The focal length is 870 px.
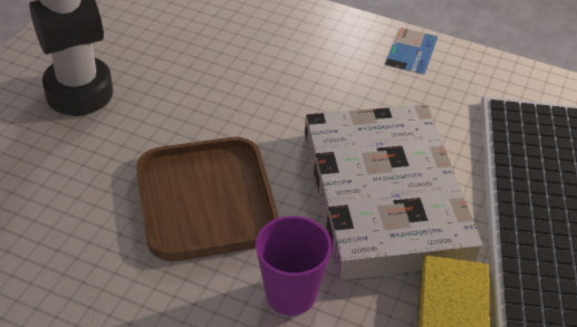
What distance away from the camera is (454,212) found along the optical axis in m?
0.900

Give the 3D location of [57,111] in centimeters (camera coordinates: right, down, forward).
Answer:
(-27.2, -6.2, 103.1)

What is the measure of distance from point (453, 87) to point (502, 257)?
0.927ft

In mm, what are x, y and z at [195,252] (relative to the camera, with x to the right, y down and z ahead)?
(-94, 90, 887)

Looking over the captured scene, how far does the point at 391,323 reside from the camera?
84.5 centimetres

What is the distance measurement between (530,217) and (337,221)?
213 mm

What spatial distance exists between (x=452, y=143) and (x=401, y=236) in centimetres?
19.2

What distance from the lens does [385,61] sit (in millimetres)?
1122

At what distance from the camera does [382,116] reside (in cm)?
99.9

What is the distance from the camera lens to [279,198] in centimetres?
95.3

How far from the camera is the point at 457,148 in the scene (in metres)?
1.015

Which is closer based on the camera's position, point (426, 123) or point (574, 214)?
point (574, 214)

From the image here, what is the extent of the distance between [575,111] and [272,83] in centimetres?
37.5

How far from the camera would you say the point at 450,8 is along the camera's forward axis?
2.585 meters

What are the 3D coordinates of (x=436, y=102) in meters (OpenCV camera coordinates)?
(0.185, -0.077, 1.072)

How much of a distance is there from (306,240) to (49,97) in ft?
1.239

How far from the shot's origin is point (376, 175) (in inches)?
36.74

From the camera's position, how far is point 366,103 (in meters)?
1.066

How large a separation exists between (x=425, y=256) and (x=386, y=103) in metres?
0.264
